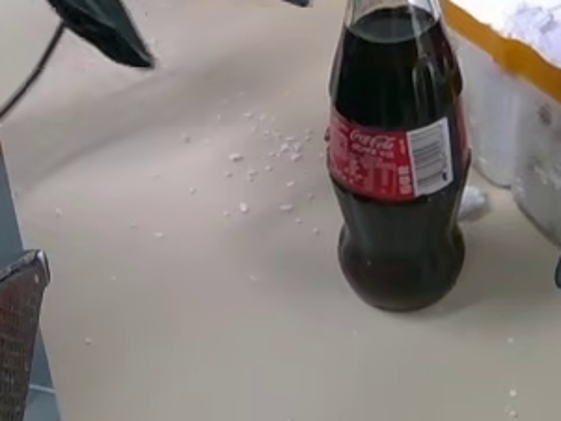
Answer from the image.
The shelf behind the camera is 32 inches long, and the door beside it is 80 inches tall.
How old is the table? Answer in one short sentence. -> I can't tell the table's age from a photo.
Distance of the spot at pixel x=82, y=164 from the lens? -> 455mm
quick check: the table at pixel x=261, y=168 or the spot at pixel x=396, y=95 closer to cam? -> The spot at pixel x=396, y=95
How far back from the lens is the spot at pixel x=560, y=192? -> 325mm
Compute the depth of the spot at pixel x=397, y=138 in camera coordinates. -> 274mm
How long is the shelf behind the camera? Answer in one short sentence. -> The shelf is 32 inches long.
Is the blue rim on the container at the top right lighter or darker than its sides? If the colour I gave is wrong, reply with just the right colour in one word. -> Orange
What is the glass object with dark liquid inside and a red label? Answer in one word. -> Bottle
